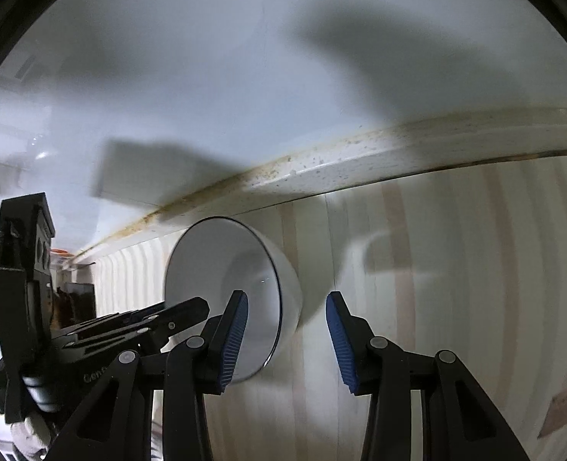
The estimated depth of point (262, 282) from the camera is 18.7 cm.
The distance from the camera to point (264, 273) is 18.7 cm.
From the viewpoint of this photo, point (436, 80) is 8.6 cm away.
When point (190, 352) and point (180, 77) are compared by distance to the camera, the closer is point (190, 352).
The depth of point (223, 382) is 6.4 cm.
